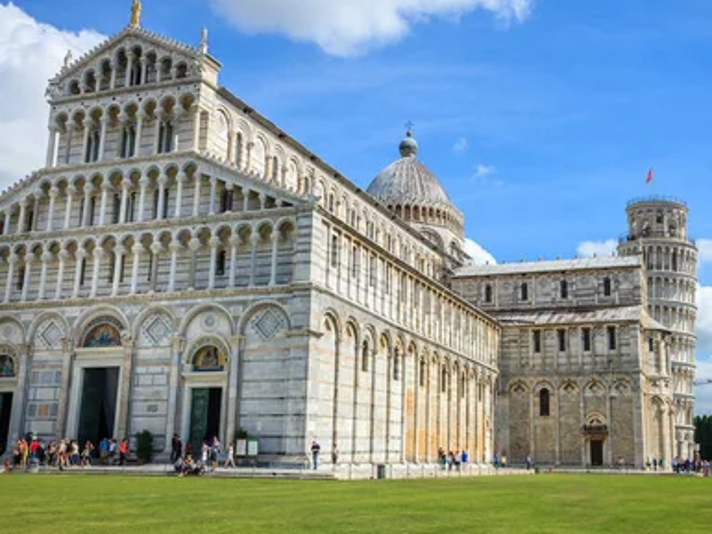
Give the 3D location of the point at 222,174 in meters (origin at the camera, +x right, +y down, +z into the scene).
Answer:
(-6.13, -4.29, 39.16)

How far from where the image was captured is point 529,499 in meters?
21.2

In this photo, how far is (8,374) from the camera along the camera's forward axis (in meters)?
42.2

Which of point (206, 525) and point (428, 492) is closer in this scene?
point (206, 525)

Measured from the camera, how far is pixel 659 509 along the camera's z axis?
19.0m

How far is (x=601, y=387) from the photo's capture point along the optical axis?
61762mm

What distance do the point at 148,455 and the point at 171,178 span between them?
12.9 meters

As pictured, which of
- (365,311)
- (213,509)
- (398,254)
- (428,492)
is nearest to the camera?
(213,509)

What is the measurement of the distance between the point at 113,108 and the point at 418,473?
23563mm

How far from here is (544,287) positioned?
69.2m

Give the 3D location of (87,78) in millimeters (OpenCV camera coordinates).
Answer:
(-13739, -9717, 44036)

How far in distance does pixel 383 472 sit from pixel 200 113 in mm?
18925

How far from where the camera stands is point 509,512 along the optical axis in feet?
55.5

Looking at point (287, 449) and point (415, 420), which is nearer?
point (287, 449)

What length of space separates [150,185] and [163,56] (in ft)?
21.3

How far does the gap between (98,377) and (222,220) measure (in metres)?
9.82

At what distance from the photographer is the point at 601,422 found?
61323 millimetres

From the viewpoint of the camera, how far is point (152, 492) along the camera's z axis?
21.1 m

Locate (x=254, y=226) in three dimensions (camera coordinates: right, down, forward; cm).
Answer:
(-452, -182, 3773)

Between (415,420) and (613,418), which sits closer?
(415,420)

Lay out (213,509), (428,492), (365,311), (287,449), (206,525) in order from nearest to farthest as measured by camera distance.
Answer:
(206,525)
(213,509)
(428,492)
(287,449)
(365,311)

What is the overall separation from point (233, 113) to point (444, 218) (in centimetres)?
3324

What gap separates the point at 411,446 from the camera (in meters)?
46.3
